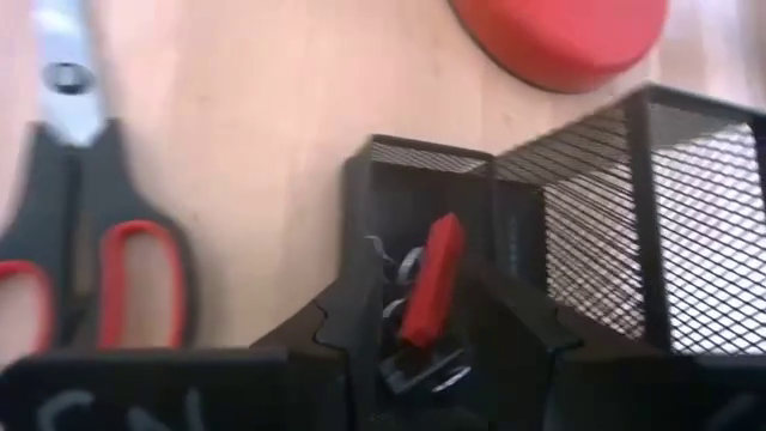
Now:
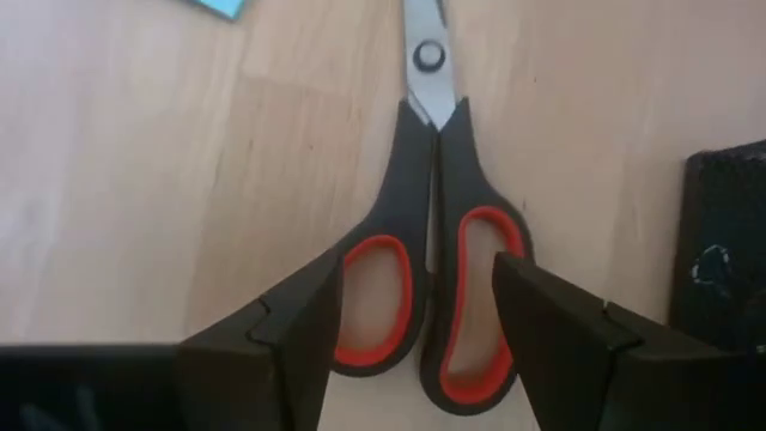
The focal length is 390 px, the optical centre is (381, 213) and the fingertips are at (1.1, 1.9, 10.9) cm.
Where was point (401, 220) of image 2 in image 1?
[39, 245]
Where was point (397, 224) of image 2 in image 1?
[35, 249]
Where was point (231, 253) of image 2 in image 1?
out of view
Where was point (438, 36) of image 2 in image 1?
[80, 59]
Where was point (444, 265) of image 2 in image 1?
[92, 283]
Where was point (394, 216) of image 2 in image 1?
[31, 241]
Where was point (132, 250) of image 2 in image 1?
out of view
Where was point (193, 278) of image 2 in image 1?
out of view
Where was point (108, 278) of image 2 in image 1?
out of view
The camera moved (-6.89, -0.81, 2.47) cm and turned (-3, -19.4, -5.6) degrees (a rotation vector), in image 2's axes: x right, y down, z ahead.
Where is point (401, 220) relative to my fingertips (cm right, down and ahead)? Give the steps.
Same point in image 1: (39, 245)
Lens distortion: small
With the camera's turn undone = (39, 245) rotated by (3, 19.4, 5.6) degrees = (224, 199)
Shift in x = 224 - 401 = -177 px
Pixels from centre = 224 - 381 = -157 px
Depth = (focal length * move right - pixels from centre * move ahead) / shift = (390 * (-6.89) - (-157) * 2.47) / (-177) = (-2687.1 - (-387.79)) / (-177) = -2299.31 / (-177) = 13.0 cm
Right of the camera = (x - centre x) * depth / focal length = (401 - 381) * 13.0 / 390 = 0.7 cm
Down from the camera = (y - centre y) * depth / focal length = (220 - 213) * 13.0 / 390 = 0.2 cm
Offset = (right, down, depth) - fingertips = (0.7, 0.2, 13.0) - (1.1, 1.9, 10.9) = (-0.4, -1.7, 2.1) cm
Between the fingers? no
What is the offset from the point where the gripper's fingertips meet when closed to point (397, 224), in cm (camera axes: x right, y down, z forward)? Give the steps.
Same point in image 1: (35, 249)
Lens distortion: small
With the camera's turn undone = (35, 249) rotated by (3, 19.4, 5.6) degrees = (222, 202)
Shift in x = 222 - 397 = -175 px
Pixels from centre = 222 - 381 = -159 px
Depth = (focal length * move right - pixels from centre * move ahead) / shift = (390 * (-6.89) - (-159) * 2.47) / (-175) = (-2687.1 - (-392.73)) / (-175) = -2294.37 / (-175) = 13.1 cm
Right of the camera = (x - centre x) * depth / focal length = (397 - 381) * 13.1 / 390 = 0.5 cm
Down from the camera = (y - centre y) * depth / focal length = (224 - 213) * 13.1 / 390 = 0.4 cm
Offset = (right, down, depth) - fingertips = (0.5, 0.4, 13.1) - (1.1, 1.9, 10.9) = (-0.6, -1.5, 2.2) cm
Between the fingers? no
